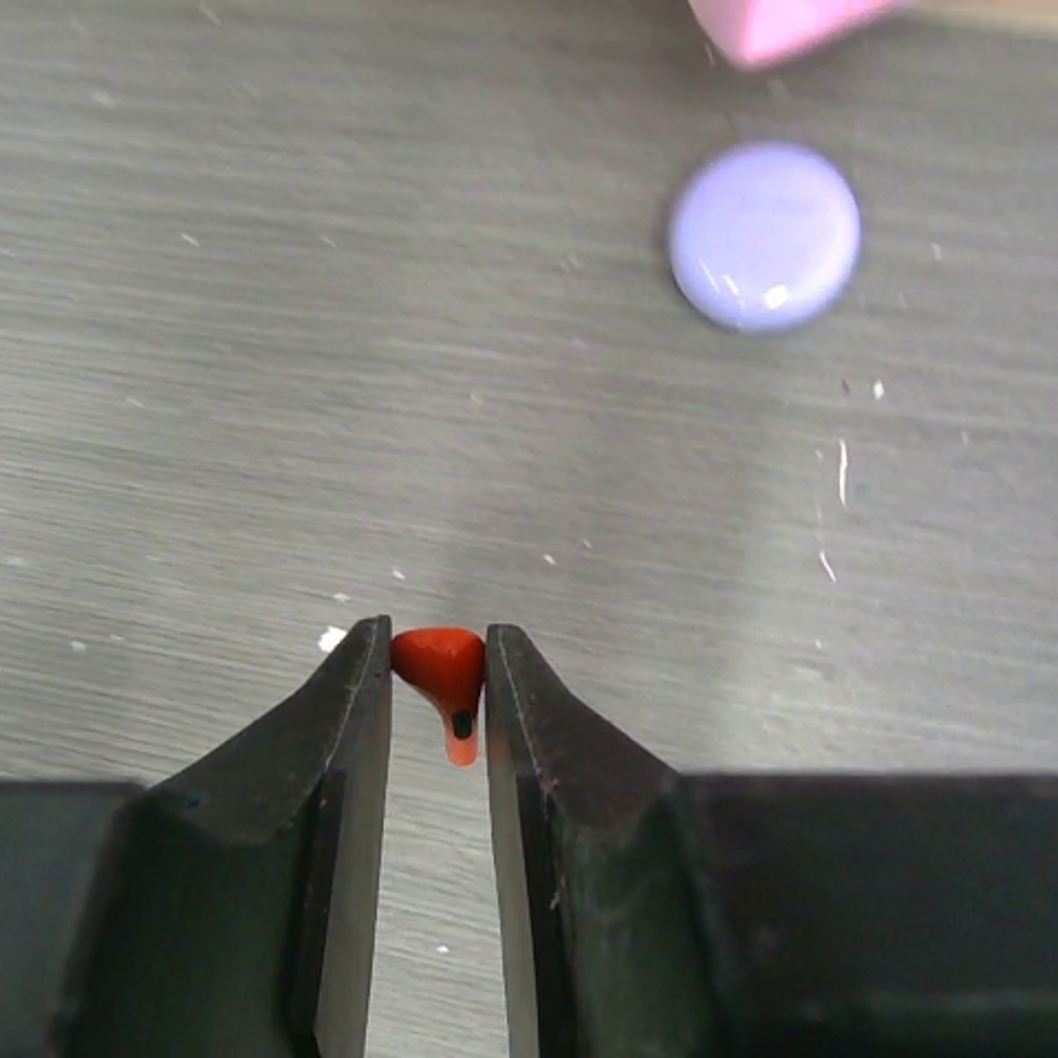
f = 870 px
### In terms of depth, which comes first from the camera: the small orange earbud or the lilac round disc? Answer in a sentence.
Of the small orange earbud and the lilac round disc, the camera is closer to the small orange earbud.

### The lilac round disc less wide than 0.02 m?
Nope

